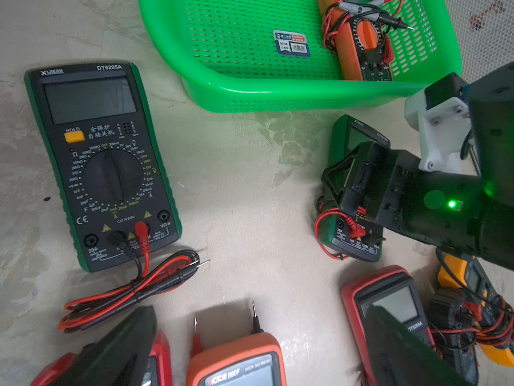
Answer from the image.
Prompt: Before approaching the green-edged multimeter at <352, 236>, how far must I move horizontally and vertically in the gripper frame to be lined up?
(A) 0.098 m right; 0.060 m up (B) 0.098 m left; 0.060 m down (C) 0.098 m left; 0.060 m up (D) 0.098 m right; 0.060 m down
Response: (D) 0.098 m right; 0.060 m down

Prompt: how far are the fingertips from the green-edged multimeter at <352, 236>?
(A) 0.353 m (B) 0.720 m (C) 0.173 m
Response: (C) 0.173 m

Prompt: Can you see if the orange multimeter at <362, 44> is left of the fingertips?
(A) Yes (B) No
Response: (B) No

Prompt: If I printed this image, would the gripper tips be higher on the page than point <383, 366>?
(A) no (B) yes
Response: (B) yes

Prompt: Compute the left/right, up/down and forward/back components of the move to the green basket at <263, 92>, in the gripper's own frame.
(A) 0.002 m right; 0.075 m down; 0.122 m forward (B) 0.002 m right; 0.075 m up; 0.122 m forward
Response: (B) 0.002 m right; 0.075 m up; 0.122 m forward

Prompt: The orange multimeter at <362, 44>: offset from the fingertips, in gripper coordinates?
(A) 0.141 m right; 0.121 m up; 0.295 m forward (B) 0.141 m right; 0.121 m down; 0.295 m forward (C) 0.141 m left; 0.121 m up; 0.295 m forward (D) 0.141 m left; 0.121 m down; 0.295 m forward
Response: (A) 0.141 m right; 0.121 m up; 0.295 m forward

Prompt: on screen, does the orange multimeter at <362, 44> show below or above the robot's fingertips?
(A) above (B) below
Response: (A) above

